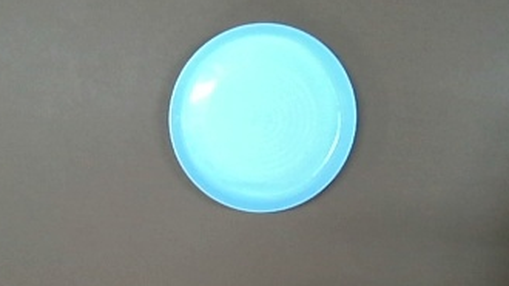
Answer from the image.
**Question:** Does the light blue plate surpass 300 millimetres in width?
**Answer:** No.

